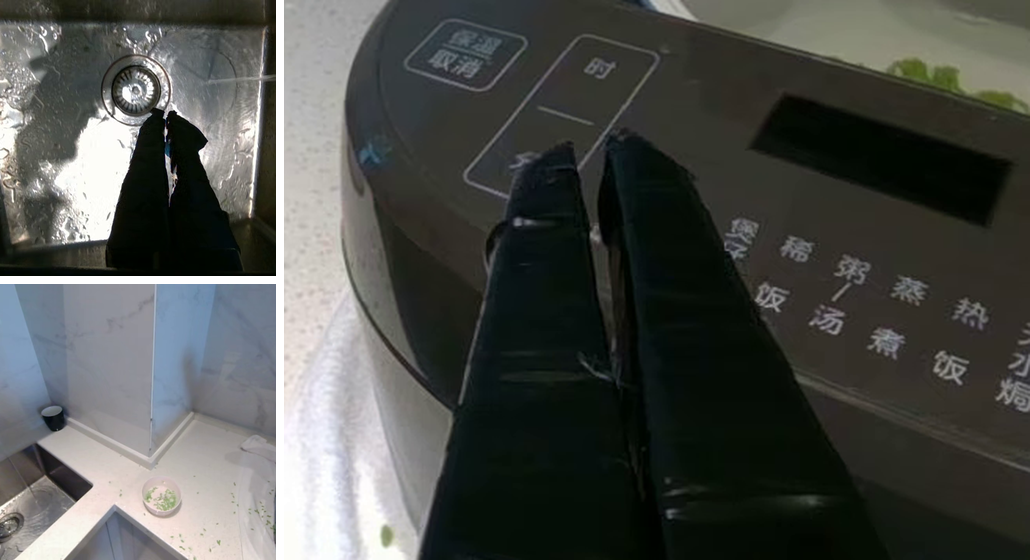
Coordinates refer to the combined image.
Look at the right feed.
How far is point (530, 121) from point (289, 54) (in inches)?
13.11

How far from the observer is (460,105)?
0.180 meters

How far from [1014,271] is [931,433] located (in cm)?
3.5

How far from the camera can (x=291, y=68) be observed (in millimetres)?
454

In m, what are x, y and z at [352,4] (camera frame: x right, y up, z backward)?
(-0.156, 0.141, -0.493)

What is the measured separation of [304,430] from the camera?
0.325 m

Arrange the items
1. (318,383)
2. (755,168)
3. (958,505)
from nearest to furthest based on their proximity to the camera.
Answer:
(958,505) < (755,168) < (318,383)

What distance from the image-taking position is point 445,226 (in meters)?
0.161

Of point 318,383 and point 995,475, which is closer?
point 995,475

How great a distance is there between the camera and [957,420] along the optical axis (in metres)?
0.140

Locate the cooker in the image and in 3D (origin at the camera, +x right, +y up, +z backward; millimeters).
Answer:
[932,308], at (39, -4, -153)

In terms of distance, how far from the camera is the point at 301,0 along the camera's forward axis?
0.491 metres

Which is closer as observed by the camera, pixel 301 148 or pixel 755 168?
pixel 755 168

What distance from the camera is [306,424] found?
1.073 feet

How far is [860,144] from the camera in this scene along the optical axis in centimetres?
17.9

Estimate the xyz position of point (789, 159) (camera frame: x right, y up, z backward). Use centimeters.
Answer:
(2.2, 2.1, -17.5)

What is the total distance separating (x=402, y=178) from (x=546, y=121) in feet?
0.092

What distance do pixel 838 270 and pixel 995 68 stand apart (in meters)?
0.259
